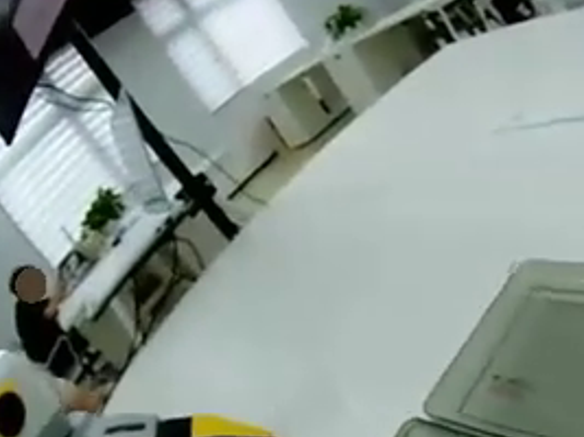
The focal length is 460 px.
Between the spot at (246, 97) and the spot at (110, 433), what's closest to the camera?

the spot at (110, 433)

What's the spatial distance between the spot at (246, 97) and the spot at (399, 27)? (Unit: meters)

1.93 meters

Quick one: depth of the spot at (289, 101)? (Unit: meters)

4.78 meters

Along the viewing direction, how far away is the spot at (248, 110)? (Unit: meters)

5.13 meters

What's the depth to the spot at (580, 175)? (Unit: meters)

0.33 meters

I need to know: is the spot at (499, 145) nearer the camera than the spot at (399, 27) is? Write 1 for yes and 0 for no.

1

How far is the spot at (289, 101) located from the spot at (499, 145)? (Unit: meters)

4.47 meters

